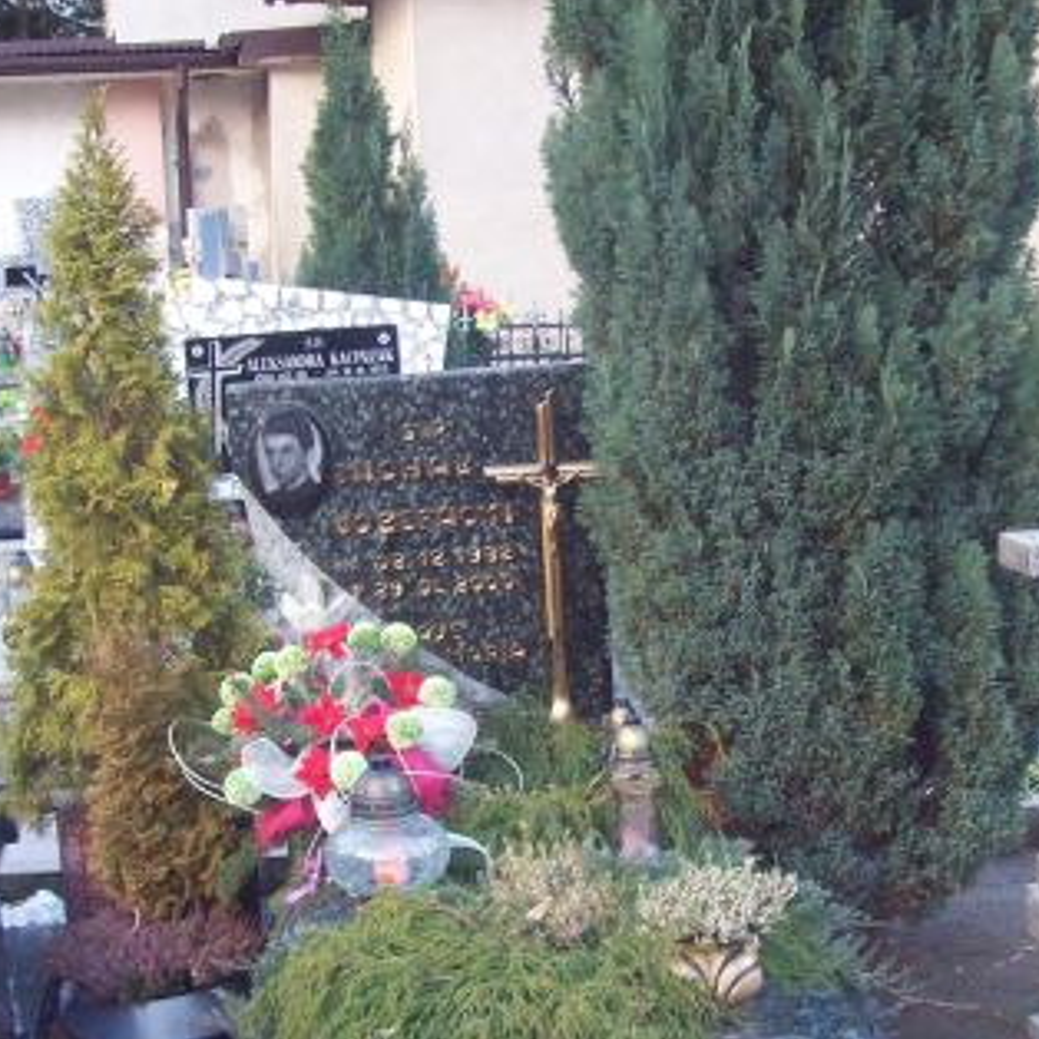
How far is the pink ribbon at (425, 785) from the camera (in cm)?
430.0
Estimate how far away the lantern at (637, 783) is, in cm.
425.0
